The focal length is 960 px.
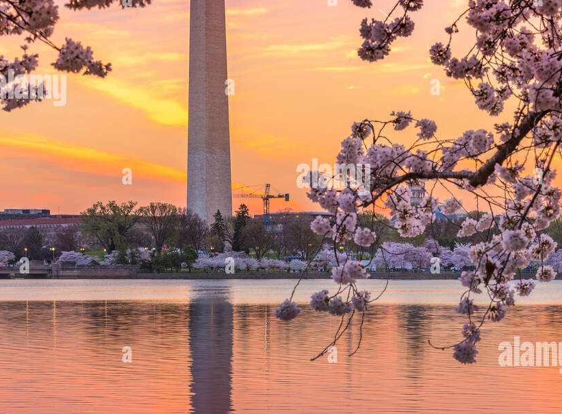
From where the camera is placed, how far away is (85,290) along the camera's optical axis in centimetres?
6758

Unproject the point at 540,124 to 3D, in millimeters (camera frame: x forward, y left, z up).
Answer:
(7078, -1936, 616)

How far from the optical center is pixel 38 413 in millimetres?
13938

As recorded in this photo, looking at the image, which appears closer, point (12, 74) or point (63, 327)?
point (12, 74)

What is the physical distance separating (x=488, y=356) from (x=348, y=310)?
1399 cm

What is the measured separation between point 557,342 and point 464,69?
706 inches

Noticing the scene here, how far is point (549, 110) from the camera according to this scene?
674cm

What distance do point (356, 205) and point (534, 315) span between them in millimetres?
30408

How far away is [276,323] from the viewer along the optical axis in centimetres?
3141

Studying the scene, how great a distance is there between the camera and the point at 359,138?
7.71 m

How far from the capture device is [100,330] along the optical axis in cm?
2886

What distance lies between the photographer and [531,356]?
69.1 feet

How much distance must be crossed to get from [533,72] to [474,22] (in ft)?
2.27

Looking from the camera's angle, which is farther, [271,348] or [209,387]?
[271,348]

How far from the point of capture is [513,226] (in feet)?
23.7

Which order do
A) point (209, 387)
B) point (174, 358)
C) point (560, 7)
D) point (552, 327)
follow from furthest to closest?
1. point (552, 327)
2. point (174, 358)
3. point (209, 387)
4. point (560, 7)

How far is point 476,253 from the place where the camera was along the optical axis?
313 inches

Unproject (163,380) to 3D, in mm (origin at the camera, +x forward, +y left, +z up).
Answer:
(17400, 2099, -3120)

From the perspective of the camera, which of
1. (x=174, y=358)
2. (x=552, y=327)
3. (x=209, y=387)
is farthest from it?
(x=552, y=327)

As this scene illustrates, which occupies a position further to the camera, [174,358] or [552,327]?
[552,327]

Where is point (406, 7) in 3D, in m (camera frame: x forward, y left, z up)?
(7.66, -1.00, 1.60)

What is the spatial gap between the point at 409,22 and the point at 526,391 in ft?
32.4

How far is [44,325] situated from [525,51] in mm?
25976
